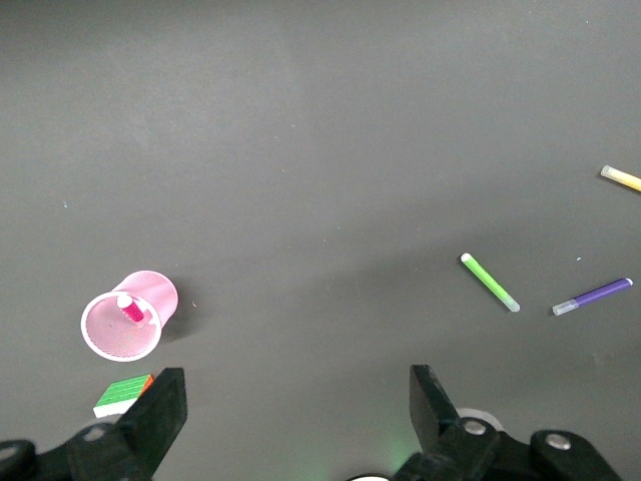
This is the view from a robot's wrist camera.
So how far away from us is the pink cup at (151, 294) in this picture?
about 48.5 cm
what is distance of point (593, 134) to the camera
about 55.6 cm
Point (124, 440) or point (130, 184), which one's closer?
point (124, 440)
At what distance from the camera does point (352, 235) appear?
about 55.7 cm
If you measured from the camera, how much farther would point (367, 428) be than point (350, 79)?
about 13.1 cm
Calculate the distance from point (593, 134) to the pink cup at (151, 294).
about 64.8 cm
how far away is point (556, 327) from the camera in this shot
about 62.8 cm
